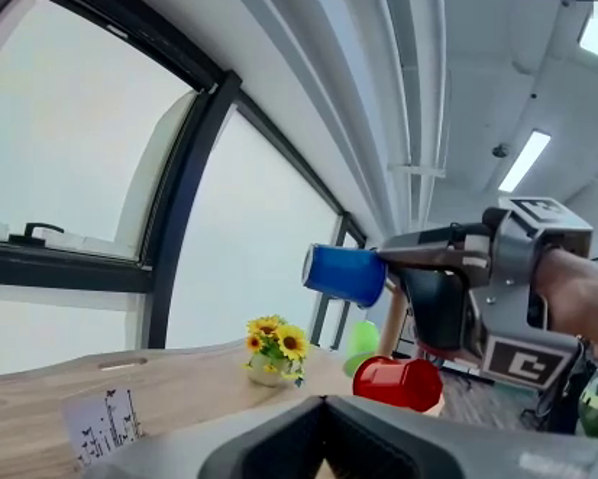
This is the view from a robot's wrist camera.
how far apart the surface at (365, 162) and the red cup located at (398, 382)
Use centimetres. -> My estimate is 177.1 cm.
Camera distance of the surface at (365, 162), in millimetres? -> 1699 mm or so.
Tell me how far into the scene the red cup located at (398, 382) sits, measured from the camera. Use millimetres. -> 154 mm, roughly.
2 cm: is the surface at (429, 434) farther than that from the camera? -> Yep.
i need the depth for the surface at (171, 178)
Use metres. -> About 0.765 m.
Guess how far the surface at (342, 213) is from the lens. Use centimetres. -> It's roughly 224.5 cm from the lens.
